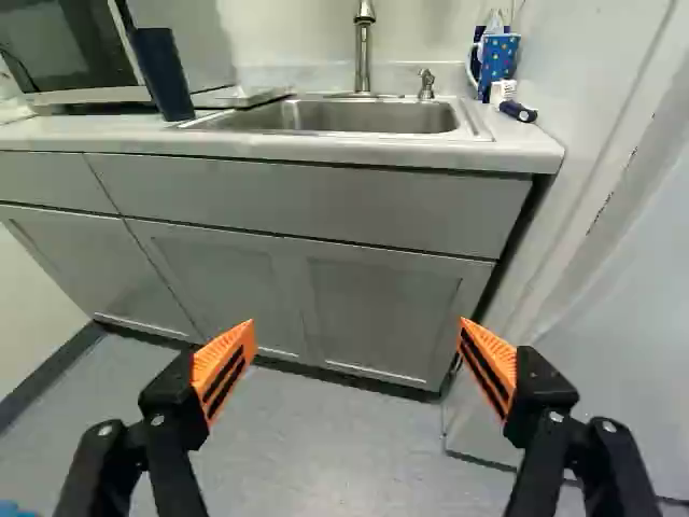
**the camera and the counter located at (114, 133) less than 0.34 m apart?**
no

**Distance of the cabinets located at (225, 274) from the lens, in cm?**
approx. 72.2 cm

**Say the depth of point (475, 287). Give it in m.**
approx. 0.557 m

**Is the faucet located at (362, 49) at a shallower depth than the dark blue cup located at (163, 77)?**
no

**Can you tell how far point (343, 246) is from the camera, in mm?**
approx. 575 mm

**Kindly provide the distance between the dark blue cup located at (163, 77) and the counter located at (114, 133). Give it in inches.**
approx. 6.2 in

